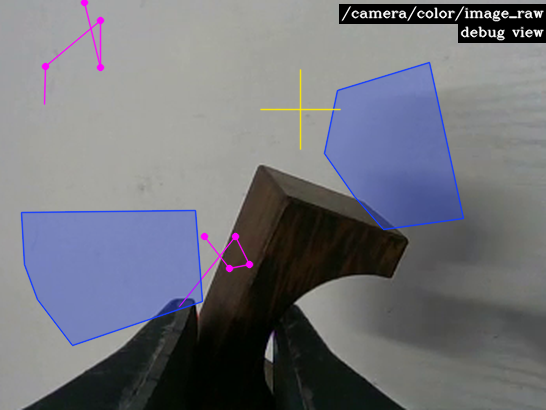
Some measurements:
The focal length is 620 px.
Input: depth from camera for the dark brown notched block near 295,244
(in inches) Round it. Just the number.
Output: 5
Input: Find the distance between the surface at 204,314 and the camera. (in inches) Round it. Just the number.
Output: 6
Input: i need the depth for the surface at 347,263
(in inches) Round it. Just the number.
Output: 5
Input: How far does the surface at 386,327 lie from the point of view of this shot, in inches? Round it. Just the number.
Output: 7
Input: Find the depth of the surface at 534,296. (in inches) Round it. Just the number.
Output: 6
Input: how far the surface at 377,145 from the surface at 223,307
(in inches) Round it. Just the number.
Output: 3
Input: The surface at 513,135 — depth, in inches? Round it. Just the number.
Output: 6
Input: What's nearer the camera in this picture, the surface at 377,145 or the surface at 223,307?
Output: surface at 223,307
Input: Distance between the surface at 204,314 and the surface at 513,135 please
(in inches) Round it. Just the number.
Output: 3
